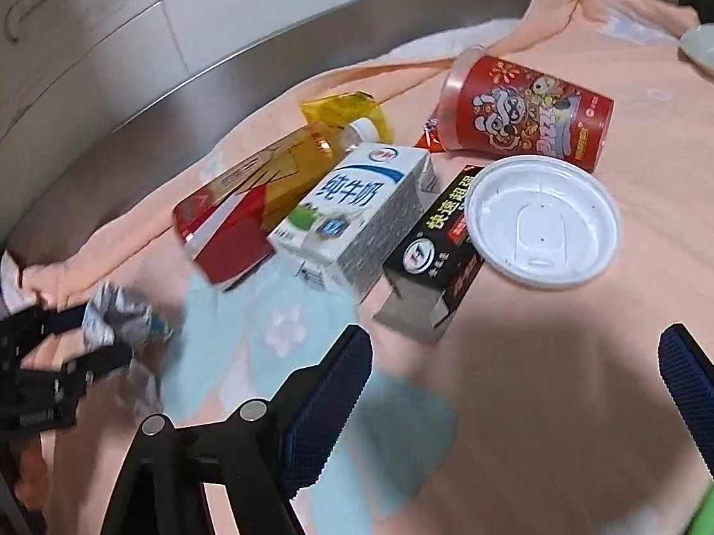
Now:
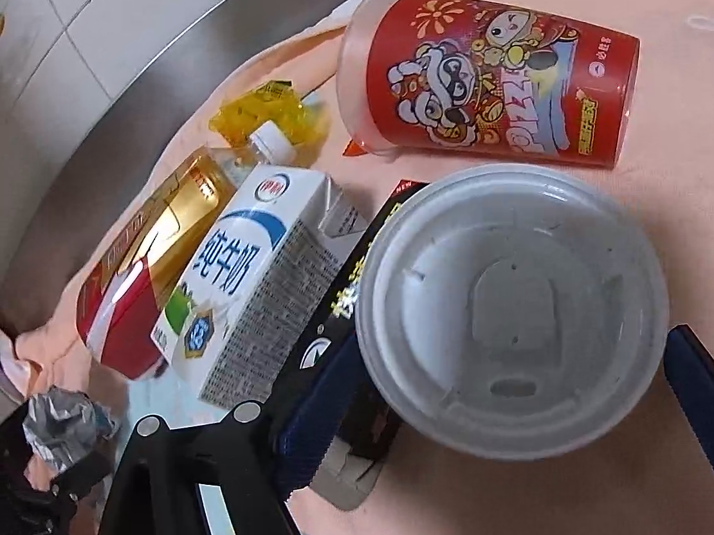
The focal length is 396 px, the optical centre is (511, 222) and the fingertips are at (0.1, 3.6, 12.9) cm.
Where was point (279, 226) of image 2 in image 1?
[397, 173]
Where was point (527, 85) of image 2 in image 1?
[552, 117]
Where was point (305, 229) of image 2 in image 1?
[412, 179]
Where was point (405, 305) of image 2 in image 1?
[481, 220]
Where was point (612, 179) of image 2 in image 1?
[592, 174]
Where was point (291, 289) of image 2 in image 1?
[398, 213]
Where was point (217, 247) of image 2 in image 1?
[339, 184]
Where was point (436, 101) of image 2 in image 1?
[500, 120]
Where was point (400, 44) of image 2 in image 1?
[482, 84]
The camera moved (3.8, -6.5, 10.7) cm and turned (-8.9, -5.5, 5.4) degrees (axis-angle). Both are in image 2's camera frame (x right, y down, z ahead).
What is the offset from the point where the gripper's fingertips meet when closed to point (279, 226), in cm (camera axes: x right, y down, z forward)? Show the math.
Same point in image 1: (397, 173)
Lens distortion: too large to triangulate
Depth by eye ≈ 13.7 cm
Right of the camera ≈ -9.1 cm
Down from the camera ≈ 0.2 cm
From the fingertips = (right, down, depth) - fingertips = (-9.1, 0.2, 13.7) - (0.1, 3.6, 12.9) = (-9.2, -3.4, 0.8) cm
Between the fingers? no
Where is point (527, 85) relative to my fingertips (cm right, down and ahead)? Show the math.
Same point in image 1: (552, 117)
Lens distortion: small
With the camera's turn undone = (552, 117) rotated by (8.9, 5.5, -5.4) degrees = (581, 40)
Parallax in x = 581 - 527 = 54 px
Pixels from centre = 581 - 511 = 70 px
Depth = (focal length · move right - pixels from centre · move ahead) / parallax = (396 · 3.8 - 70 · 10.7) / 54 = (1504.8 - 749) / 54 = 755.8 / 54 = 14.0 cm
Right of the camera ≈ 0.6 cm
Down from the camera ≈ -5.0 cm
From the fingertips = (right, down, depth) - fingertips = (0.6, -5.0, 14.0) - (0.1, 3.6, 12.9) = (0.5, -8.6, 1.1) cm
Between the fingers? no
